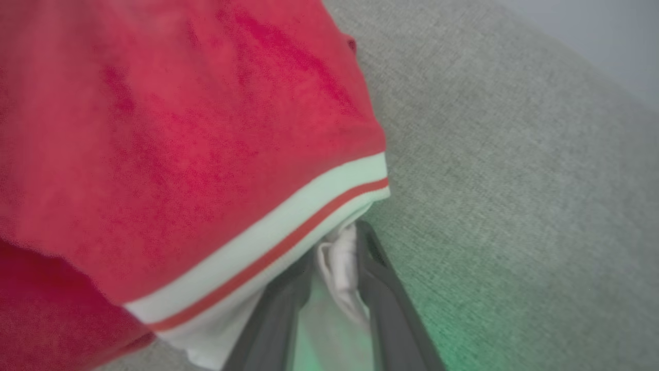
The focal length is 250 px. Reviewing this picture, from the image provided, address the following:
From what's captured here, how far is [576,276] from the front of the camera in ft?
0.354

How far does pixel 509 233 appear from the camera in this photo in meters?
0.109

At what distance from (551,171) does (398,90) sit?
0.260ft

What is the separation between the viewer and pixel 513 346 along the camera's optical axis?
102mm

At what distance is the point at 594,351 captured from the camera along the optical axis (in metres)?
0.103

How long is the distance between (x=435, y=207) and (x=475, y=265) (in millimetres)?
30

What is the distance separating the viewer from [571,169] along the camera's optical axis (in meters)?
0.113

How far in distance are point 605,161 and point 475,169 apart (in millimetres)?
69

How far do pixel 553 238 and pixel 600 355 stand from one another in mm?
57

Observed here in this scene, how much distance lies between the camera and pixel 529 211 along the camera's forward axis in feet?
0.363

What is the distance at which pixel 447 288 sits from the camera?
4.11 inches

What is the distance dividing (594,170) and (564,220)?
30mm

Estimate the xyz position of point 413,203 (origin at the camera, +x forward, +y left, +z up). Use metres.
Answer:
(0.110, -0.037, -0.009)

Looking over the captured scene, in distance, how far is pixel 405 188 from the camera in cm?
11.1

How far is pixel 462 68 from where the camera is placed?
0.391ft

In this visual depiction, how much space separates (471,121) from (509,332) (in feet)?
0.306

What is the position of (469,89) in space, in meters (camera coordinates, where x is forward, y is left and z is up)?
(0.118, -0.066, 0.045)

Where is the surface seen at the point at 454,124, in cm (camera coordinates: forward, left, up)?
(11.6, -5.9, 2.7)
